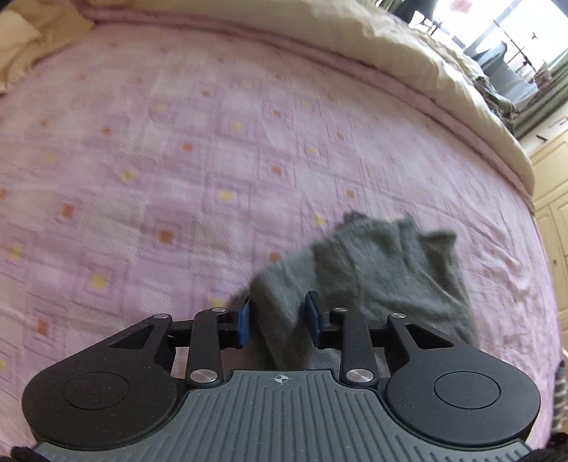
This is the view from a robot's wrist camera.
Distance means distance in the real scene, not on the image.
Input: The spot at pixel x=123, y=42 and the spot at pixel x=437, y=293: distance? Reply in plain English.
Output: Close to 18.5 in.
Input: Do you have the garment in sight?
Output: Yes.
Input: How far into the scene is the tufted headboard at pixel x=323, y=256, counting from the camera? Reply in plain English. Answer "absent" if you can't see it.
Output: absent
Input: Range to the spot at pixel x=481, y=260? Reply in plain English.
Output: The depth is 12.8 in.
